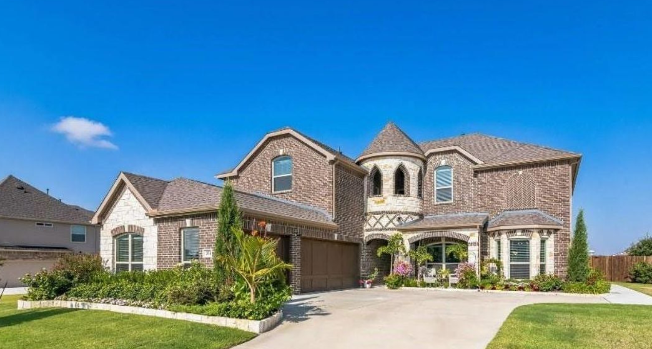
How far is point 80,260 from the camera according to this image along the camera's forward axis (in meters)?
14.6

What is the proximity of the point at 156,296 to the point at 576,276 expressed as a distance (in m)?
16.6

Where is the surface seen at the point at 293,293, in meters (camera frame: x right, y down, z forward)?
(-1.26, 4.65, 17.42)

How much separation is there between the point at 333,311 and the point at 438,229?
10.8 metres

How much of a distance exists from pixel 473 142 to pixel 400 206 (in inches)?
233

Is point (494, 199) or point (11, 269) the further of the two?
point (11, 269)

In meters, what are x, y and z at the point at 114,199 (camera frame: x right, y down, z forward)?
(-8.29, 0.97, 17.49)

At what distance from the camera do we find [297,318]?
11.4 m

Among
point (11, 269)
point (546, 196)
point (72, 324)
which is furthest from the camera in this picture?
point (11, 269)

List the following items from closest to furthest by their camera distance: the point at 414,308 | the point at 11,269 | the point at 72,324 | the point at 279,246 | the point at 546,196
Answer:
the point at 72,324 → the point at 414,308 → the point at 279,246 → the point at 546,196 → the point at 11,269

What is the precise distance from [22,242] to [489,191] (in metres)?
30.3

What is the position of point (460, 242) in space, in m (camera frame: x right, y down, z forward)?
(6.72, 3.42, 22.32)

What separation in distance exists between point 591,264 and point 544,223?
14092 millimetres

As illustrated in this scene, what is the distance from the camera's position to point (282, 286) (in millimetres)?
11858

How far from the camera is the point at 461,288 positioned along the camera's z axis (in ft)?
66.0

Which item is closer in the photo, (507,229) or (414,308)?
(414,308)

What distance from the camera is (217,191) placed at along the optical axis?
16293 mm

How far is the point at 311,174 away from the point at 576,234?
38.9 ft

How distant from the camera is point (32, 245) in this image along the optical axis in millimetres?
30882

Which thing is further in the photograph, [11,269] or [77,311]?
[11,269]

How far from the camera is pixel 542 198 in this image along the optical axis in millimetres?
21291

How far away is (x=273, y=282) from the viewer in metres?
11.7

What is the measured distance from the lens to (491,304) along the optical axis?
14.2 metres
